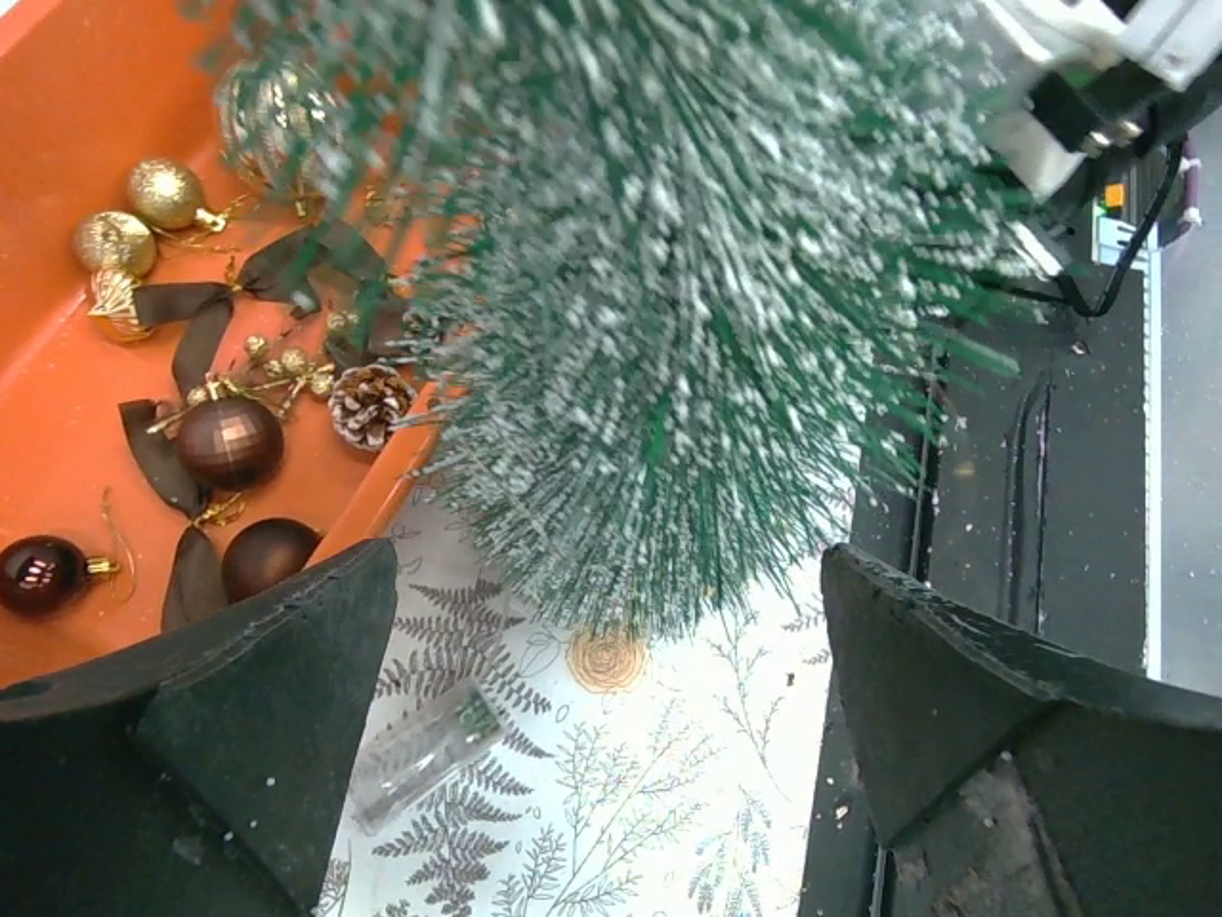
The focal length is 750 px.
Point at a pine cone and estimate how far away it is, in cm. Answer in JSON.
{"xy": [369, 405], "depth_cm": 36.5}
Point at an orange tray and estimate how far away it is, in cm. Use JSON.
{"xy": [56, 115], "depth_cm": 36.7}
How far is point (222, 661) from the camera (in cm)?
8.6
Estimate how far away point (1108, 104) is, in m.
0.153
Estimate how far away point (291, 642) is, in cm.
10.2
